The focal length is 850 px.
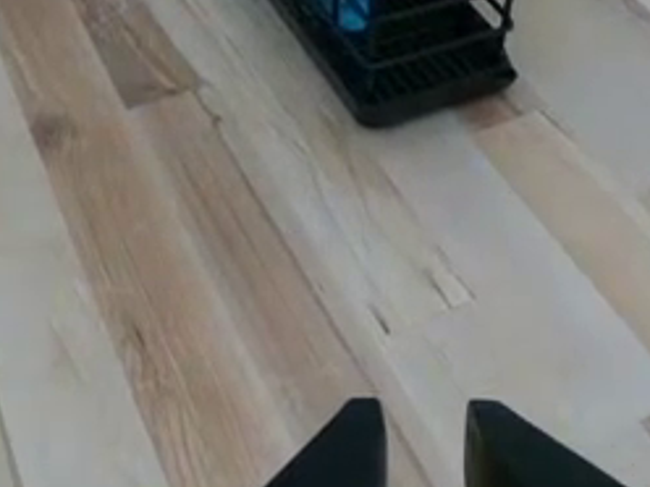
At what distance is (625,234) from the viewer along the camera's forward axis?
343mm

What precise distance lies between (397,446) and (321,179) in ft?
0.419

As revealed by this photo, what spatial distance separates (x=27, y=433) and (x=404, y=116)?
0.207 metres

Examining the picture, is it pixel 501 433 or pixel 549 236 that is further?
pixel 549 236

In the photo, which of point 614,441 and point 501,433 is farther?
point 614,441

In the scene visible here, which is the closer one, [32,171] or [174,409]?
[174,409]

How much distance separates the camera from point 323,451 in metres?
0.086

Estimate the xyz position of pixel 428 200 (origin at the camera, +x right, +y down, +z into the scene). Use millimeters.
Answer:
(43, -18, 356)

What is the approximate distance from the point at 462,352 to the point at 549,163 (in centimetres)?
10.7

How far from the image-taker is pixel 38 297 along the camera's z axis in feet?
1.077

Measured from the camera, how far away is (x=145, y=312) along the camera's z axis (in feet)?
1.059

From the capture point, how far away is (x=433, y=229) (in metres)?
0.347

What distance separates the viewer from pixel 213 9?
445 mm

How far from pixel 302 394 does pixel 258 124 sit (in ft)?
0.463

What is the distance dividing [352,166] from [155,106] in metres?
0.099

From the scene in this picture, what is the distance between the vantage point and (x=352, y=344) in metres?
0.312

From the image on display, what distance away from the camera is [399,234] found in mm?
345

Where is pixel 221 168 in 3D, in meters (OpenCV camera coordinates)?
(-0.045, -0.032, 0.371)

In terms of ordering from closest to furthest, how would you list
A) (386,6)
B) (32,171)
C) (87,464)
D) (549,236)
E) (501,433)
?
(501,433), (87,464), (549,236), (32,171), (386,6)

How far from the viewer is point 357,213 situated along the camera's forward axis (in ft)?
1.157

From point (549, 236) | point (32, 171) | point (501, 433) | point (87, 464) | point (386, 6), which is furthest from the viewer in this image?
point (386, 6)

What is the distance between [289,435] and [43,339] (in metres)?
0.101

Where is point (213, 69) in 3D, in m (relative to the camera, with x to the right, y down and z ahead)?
(-0.053, -0.083, 0.414)
